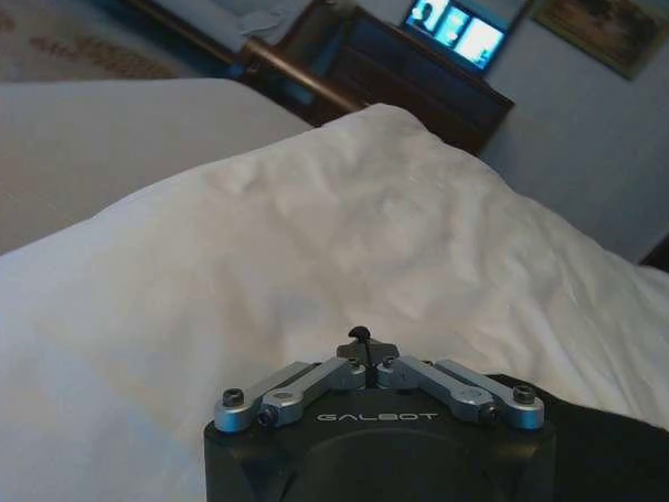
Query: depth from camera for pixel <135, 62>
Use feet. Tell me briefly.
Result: The camera is 8.1 ft from pixel <135, 62>.
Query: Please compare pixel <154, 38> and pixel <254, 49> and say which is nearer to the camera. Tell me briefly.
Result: Closer: pixel <254, 49>
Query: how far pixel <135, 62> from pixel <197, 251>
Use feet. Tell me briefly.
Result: Looks like 8.8 ft.
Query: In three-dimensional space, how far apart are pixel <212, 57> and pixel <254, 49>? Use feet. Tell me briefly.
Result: Best guess: 5.2 ft.
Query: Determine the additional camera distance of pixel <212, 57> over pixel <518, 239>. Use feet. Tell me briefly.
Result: 6.8 ft, approximately.
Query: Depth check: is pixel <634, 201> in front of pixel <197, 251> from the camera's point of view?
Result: no
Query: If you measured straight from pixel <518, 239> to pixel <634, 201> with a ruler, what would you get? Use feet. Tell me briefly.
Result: Estimated: 10.2 ft.
